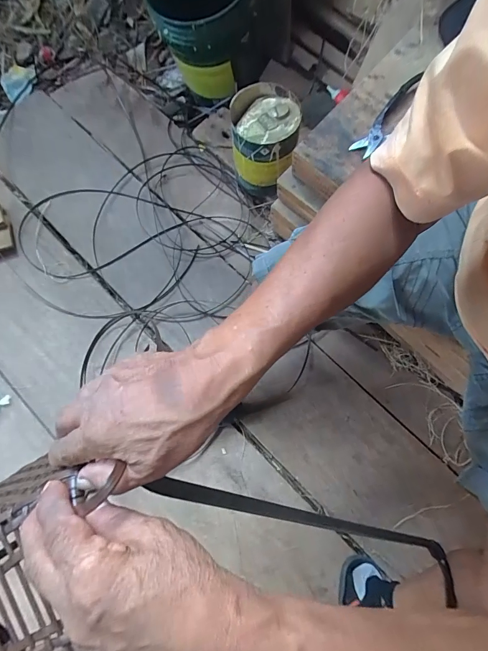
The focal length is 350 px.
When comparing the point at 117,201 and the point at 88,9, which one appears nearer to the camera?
the point at 117,201

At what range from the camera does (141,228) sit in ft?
3.077

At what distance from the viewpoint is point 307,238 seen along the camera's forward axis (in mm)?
275

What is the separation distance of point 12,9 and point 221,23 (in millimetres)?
1057

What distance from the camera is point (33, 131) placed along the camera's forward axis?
1.071m

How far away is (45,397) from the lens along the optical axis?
84.4 cm

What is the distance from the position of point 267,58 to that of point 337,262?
1.232m

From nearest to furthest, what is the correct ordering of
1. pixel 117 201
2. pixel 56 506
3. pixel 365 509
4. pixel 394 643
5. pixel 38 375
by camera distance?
pixel 394 643, pixel 56 506, pixel 365 509, pixel 38 375, pixel 117 201

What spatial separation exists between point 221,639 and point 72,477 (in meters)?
0.135

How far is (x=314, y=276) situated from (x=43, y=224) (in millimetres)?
982

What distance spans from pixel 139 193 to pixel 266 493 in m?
0.829

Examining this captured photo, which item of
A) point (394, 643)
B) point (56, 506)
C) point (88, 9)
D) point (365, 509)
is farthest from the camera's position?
point (88, 9)

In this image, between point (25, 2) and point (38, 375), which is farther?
point (25, 2)

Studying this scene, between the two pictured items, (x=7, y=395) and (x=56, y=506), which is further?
(x=7, y=395)

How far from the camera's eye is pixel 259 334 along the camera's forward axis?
0.240 meters

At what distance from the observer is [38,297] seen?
0.909 meters

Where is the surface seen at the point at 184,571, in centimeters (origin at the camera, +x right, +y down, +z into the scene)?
(-3.2, 13.4, 19.7)

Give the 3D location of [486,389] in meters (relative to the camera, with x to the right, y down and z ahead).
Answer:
(0.352, 0.093, 0.506)

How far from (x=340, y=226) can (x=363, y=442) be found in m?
0.668

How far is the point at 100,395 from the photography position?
23.3 cm

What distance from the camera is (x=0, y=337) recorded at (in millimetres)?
879

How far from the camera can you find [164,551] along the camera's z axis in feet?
0.667

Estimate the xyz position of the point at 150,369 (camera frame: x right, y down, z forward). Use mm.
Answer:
(-63, 30, 241)
